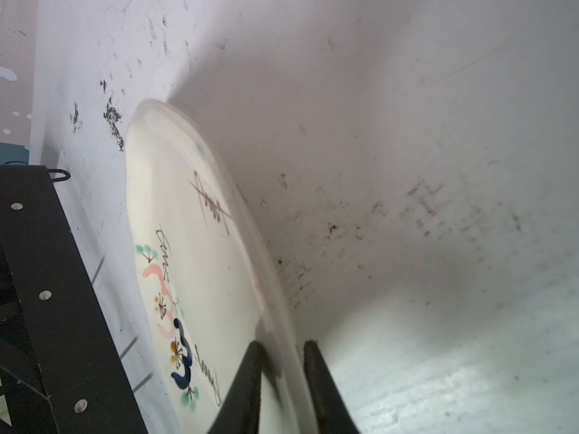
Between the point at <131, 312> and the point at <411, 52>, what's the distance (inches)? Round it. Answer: Around 12 inches.
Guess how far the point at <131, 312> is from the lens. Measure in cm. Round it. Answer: Around 25 centimetres.
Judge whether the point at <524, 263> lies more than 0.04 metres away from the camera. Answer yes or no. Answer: Yes.
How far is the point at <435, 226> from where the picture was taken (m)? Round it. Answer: Around 0.09 metres.
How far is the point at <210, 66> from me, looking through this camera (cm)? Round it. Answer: Around 14 centimetres.
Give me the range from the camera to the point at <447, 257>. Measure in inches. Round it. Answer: Around 4 inches.
